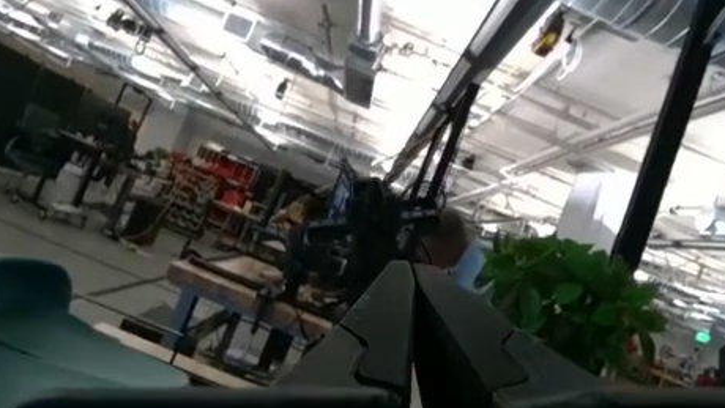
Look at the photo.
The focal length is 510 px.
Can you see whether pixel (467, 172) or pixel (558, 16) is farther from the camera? Pixel (467, 172).
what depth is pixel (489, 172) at 5.57 meters.
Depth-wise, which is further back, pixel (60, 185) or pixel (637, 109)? Pixel (60, 185).
